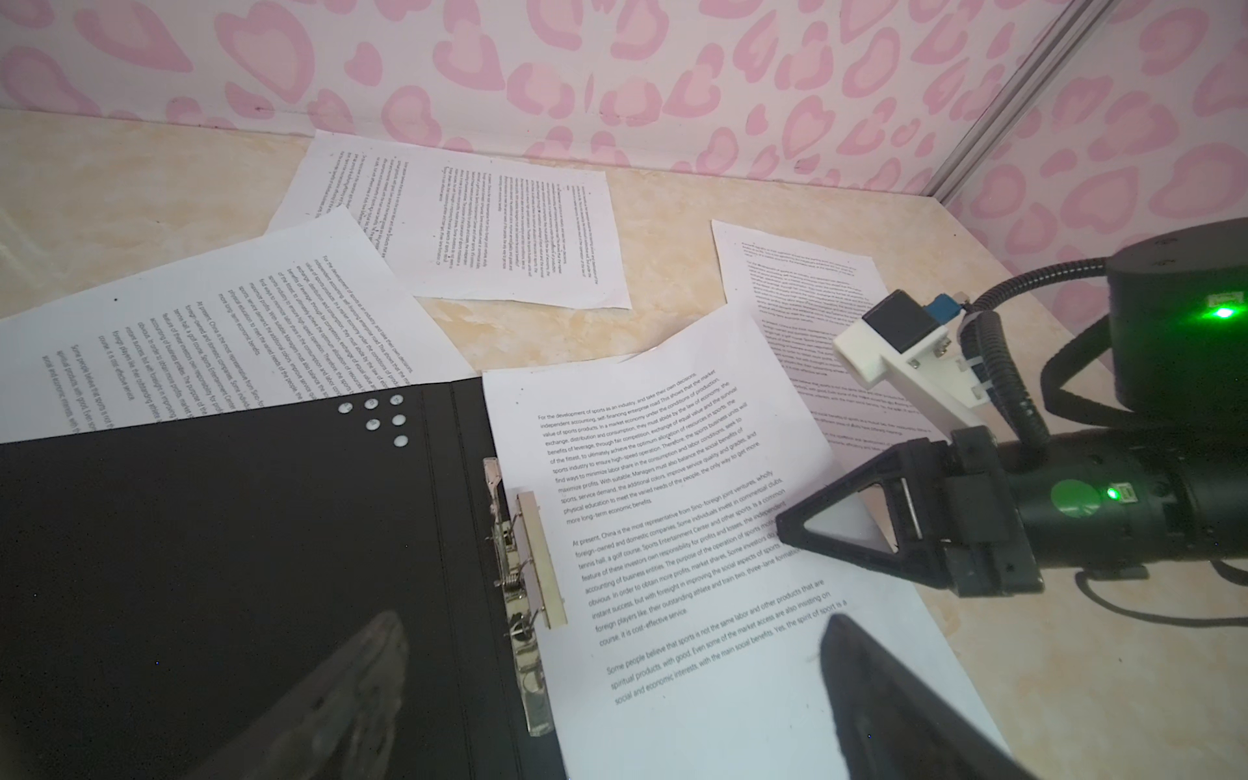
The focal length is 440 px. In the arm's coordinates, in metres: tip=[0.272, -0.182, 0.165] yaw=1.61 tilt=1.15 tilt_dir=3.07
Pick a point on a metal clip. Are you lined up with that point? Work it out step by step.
Metal clip: pixel (514, 565)
Going straight down, the gripper lands at: (530, 711)
Gap right in the picture: about -0.016 m
Gap up in the picture: about 0.063 m
Picture right, in the arm's axes = (cos(yaw), sin(yaw)) = (cos(1.61), sin(1.61)) = (-0.039, 0.999)
Picture up, in the arm's axes = (-sin(yaw), cos(yaw)) = (-0.999, -0.039)
Move = gap right * picture right + gap up * picture up = -0.016 * (-0.039, 0.999) + 0.063 * (-0.999, -0.039) = (-0.062, -0.018) m
Goal = tip + move = (0.272, -0.182) + (-0.062, -0.018) = (0.210, -0.200) m
Distance to move = sqrt((-0.062)^2 + (-0.018)^2) = 0.065 m
Lined up (within 0.02 m)? 0.065 >= 0.02, so no
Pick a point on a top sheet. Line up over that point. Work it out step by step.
Top sheet: pixel (675, 540)
Going straight down, the gripper lands at: (530, 711)
Gap right in the picture: about 0.081 m
Gap up in the picture: about 0.083 m
Picture right, in the arm's axes = (cos(yaw), sin(yaw)) = (cos(1.61), sin(1.61)) = (-0.039, 0.999)
Picture up, in the arm's axes = (-sin(yaw), cos(yaw)) = (-0.999, -0.039)
Move = gap right * picture right + gap up * picture up = 0.081 * (-0.039, 0.999) + 0.083 * (-0.999, -0.039) = (-0.086, 0.078) m
Goal = tip + move = (0.272, -0.182) + (-0.086, 0.078) = (0.186, -0.104) m
Distance to move = sqrt((-0.086)^2 + 0.078^2) = 0.116 m
Lined up to begin with (within 0.02 m)? 0.116 >= 0.02, so no
